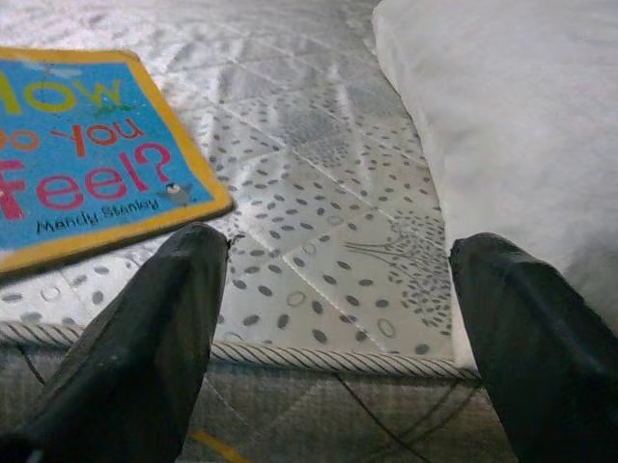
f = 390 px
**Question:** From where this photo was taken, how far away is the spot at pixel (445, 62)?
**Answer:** Around 0.337 meters.

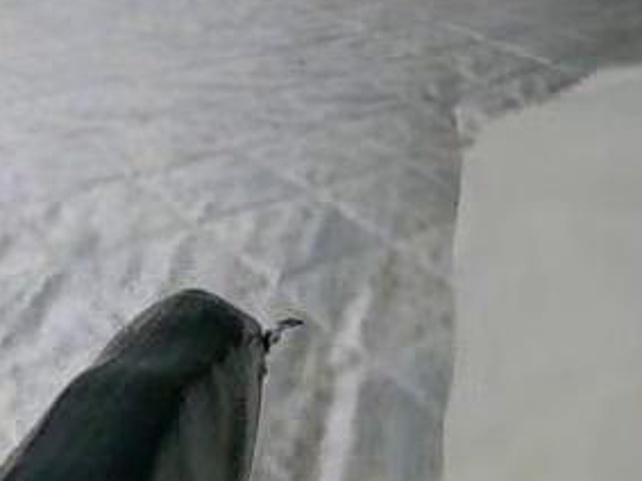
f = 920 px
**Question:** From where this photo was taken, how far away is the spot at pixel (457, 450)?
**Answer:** Around 0.377 meters.

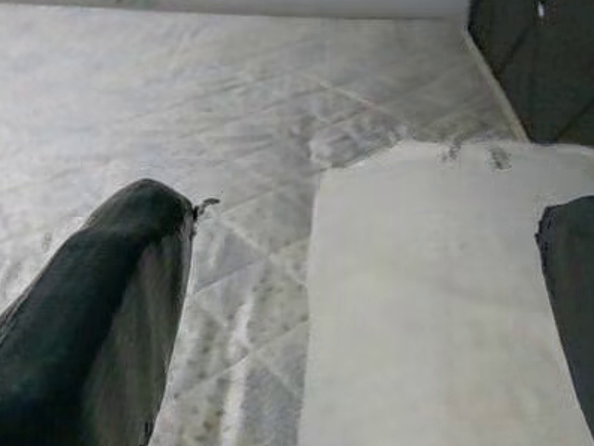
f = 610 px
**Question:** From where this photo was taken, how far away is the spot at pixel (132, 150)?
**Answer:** Around 0.854 meters.

